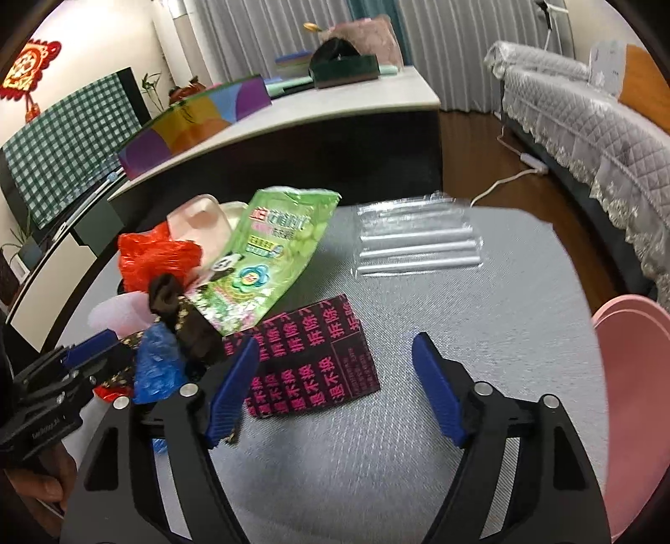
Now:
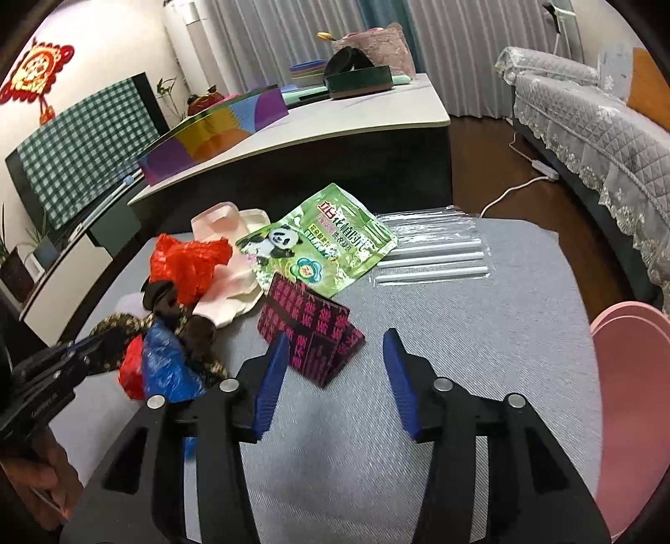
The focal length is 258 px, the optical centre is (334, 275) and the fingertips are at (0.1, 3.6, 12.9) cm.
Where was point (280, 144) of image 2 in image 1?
[261, 130]
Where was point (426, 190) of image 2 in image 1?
[414, 178]
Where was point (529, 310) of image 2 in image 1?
[527, 303]
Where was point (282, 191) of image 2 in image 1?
[263, 181]
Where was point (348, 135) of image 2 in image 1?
[332, 119]
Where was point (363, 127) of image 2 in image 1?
[348, 111]
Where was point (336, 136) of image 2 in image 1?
[320, 121]
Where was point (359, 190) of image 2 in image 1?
[344, 180]
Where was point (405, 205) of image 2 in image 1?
[392, 193]
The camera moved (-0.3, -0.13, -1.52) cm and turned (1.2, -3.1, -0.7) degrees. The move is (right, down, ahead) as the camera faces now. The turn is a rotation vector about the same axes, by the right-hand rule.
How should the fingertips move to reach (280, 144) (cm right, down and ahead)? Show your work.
Same point in image 1: (261, 130)
Lens distortion: too large to triangulate
Estimated depth ≈ 23.9 cm
Right of the camera ≈ -5.7 cm
Down from the camera ≈ -13.6 cm
Offset = (right, down, depth) - fingertips = (-5.7, -13.6, 23.9) - (0.1, 3.6, 12.9) = (-5.8, -17.2, 11.0) cm
Between the fingers? no
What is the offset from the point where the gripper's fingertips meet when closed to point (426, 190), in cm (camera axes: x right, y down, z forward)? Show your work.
Same point in image 1: (414, 178)
Lens distortion: small
Corrected for the turn = (414, 178) rotated by (-1.2, 3.1, 0.7) degrees = (430, 183)
Shift in y = 183 - 190 = -7 px, too small to triangulate
Estimated depth ≈ 23.0 cm
Right of the camera ≈ 8.9 cm
Down from the camera ≈ -8.2 cm
Offset = (right, down, depth) - fingertips = (8.9, -8.2, 23.0) - (0.1, 3.6, 12.9) = (8.8, -11.8, 10.1) cm
Between the fingers? no
